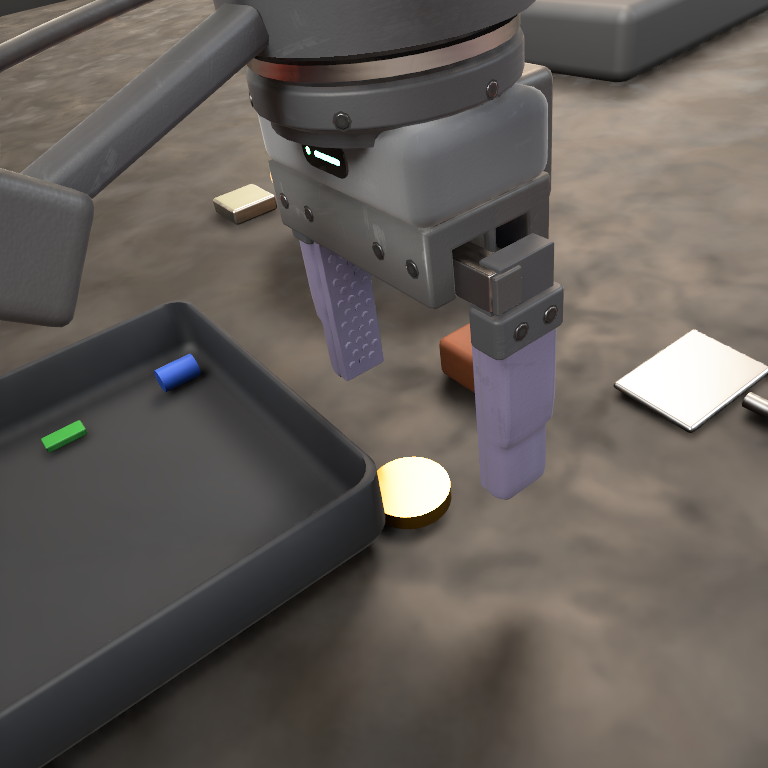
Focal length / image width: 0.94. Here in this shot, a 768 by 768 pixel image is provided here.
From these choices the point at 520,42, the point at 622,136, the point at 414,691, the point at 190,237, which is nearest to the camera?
the point at 520,42

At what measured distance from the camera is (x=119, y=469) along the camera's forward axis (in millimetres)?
269

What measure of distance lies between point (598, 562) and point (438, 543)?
49 millimetres

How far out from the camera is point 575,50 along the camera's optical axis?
0.560 metres

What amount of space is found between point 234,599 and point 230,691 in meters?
0.027

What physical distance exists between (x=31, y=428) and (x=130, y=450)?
50mm

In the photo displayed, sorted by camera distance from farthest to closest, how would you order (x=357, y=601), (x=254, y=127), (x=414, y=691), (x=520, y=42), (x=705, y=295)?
(x=254, y=127)
(x=705, y=295)
(x=357, y=601)
(x=414, y=691)
(x=520, y=42)

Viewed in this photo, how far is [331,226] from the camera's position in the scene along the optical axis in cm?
18.6

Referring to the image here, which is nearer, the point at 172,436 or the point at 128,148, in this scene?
the point at 128,148

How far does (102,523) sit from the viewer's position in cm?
24.9

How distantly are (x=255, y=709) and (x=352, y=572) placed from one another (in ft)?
0.163

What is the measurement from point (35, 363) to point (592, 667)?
232 millimetres

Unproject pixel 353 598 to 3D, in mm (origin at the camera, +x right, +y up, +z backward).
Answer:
(-9, -65, -221)

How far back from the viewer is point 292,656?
0.209m

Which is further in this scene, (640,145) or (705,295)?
(640,145)

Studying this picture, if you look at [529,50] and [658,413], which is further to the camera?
[529,50]

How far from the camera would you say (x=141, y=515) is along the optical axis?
9.81 inches

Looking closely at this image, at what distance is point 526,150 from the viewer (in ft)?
0.523

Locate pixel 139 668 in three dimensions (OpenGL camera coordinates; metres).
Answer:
(-0.064, -0.074, -0.189)

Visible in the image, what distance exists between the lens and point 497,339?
0.163m

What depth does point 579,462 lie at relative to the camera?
0.253 m

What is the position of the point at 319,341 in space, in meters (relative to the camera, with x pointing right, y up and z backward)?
(-0.030, 0.020, -0.333)

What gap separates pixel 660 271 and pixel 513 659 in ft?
0.704
